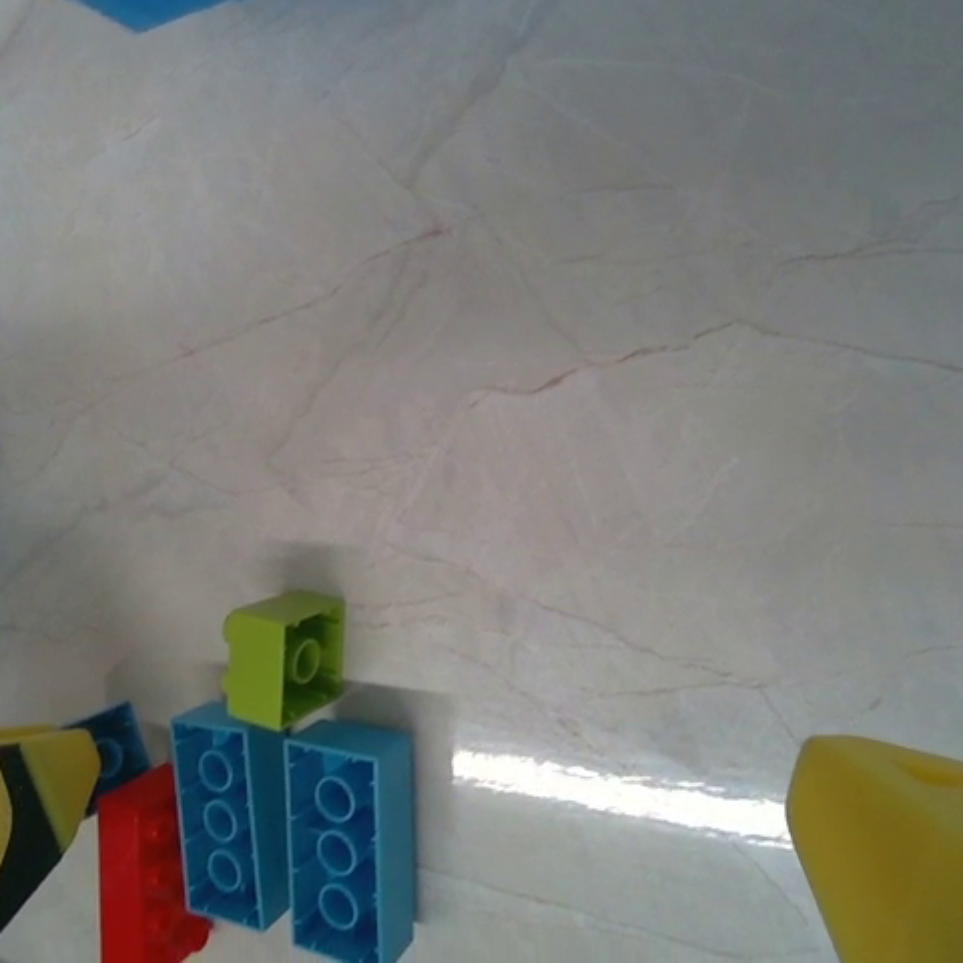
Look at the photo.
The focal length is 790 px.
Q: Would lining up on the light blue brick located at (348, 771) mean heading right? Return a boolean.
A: false
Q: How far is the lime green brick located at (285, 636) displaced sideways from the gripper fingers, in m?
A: 0.029 metres left
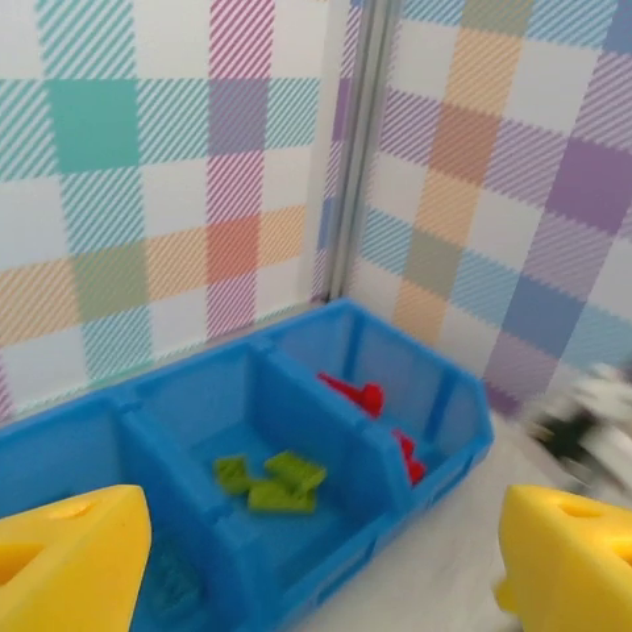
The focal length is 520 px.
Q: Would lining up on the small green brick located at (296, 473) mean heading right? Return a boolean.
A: false
